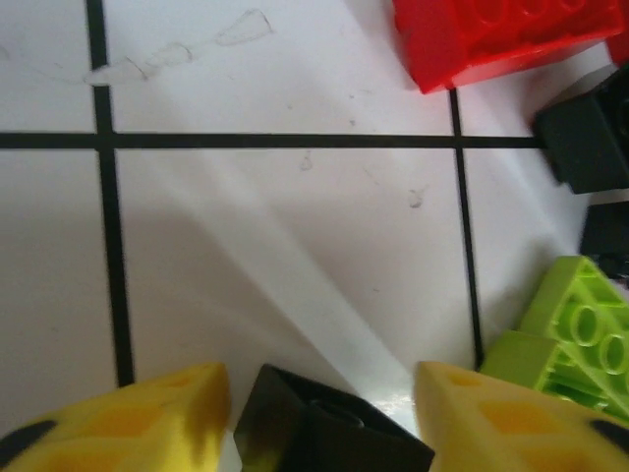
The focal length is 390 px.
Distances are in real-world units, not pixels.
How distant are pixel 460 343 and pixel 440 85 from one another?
76mm

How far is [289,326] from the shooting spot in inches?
3.96

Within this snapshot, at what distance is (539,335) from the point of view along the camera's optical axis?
0.370 ft

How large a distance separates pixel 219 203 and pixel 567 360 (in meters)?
0.106

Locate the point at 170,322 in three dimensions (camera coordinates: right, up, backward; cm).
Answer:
(-3.3, -2.0, -9.1)

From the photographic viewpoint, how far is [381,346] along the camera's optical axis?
109 millimetres

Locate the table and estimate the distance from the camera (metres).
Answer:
(295,247), 0.102 metres

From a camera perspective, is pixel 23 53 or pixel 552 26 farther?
pixel 552 26

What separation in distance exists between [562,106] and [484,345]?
7.8 cm

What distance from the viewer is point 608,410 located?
12.1cm

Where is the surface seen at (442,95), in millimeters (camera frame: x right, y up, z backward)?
(41, 44, -121)

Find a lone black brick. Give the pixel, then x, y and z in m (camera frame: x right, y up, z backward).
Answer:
(324, 433), at (0.002, -0.036, -0.072)

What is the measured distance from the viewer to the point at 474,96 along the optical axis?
0.125 m

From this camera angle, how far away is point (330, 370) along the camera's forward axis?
10.4 cm

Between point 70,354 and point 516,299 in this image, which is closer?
point 70,354

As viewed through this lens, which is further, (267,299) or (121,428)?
(267,299)

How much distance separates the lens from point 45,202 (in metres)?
0.083

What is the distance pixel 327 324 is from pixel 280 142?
0.050 meters

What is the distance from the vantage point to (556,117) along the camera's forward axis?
4.77 inches
